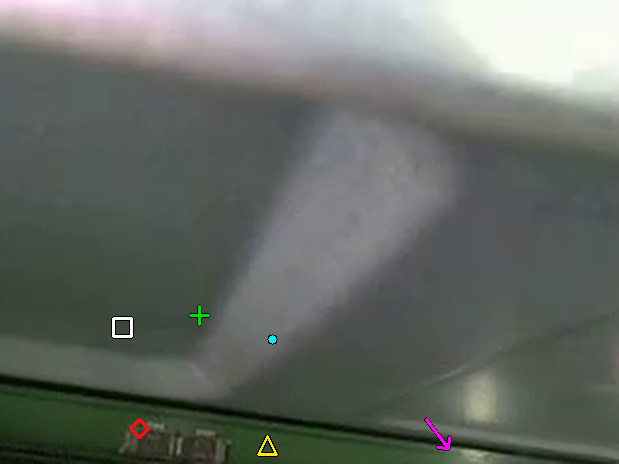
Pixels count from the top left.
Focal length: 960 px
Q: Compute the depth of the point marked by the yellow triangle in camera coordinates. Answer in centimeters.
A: 16.9cm.
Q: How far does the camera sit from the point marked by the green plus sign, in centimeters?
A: It's about 11.5cm away.
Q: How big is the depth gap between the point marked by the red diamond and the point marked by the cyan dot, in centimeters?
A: Approximately 4.5cm.
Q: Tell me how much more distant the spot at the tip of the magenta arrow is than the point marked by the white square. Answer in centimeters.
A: My estimate is 4.1cm.
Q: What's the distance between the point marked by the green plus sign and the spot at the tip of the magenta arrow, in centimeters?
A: About 7.1cm.
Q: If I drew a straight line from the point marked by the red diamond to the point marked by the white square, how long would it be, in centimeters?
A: About 4.4cm apart.
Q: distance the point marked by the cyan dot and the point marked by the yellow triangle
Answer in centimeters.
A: 5.4cm or so.
